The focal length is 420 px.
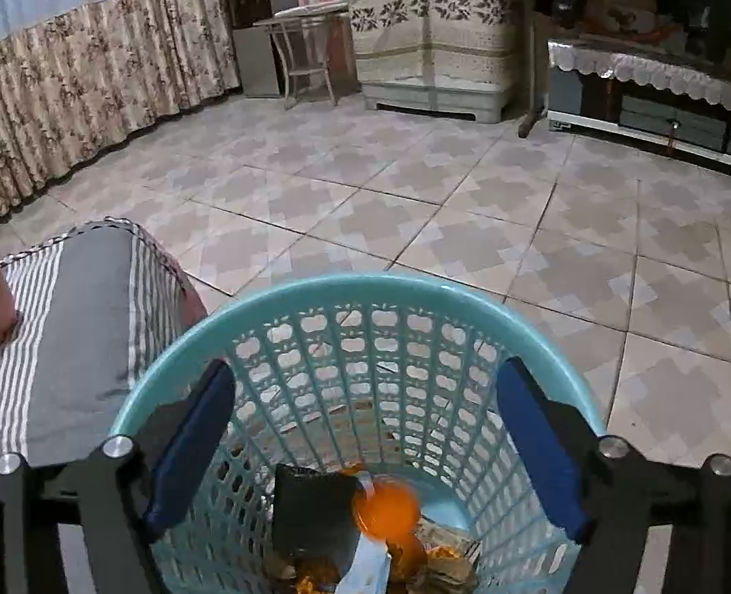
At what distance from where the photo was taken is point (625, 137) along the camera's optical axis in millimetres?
1505

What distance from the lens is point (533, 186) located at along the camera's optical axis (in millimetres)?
1298

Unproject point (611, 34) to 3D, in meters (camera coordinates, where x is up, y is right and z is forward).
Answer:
(1.181, 1.164, 1.427)

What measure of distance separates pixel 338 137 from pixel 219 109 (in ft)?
3.95

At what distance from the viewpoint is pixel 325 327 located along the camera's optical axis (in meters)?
0.28

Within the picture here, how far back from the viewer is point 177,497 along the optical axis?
70mm

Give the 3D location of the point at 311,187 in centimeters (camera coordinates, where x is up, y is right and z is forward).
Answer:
(38.6, -19.4, 145.3)

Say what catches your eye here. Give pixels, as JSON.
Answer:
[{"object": "pale blue carton", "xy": [363, 586]}, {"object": "light blue mesh basket", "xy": [363, 289]}]

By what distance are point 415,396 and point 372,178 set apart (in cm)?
124.0

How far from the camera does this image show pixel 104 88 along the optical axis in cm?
195.1

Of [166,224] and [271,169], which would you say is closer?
[166,224]

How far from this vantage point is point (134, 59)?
2.01m

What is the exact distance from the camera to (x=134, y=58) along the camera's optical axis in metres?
2.01

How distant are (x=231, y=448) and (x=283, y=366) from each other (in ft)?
0.23

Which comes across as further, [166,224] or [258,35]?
[258,35]

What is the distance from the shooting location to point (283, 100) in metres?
2.40

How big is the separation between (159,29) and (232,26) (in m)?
0.52

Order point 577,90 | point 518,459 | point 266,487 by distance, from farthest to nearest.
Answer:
point 577,90, point 266,487, point 518,459
